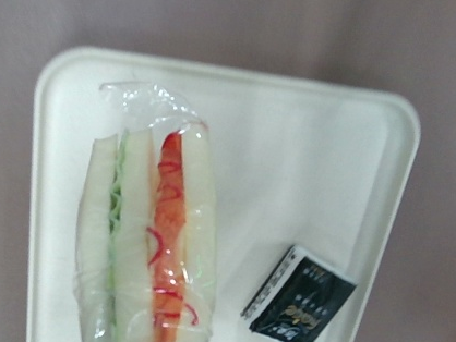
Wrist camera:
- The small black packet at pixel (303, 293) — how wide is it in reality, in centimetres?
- 5.4 centimetres
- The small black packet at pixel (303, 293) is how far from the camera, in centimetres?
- 30.6 centimetres
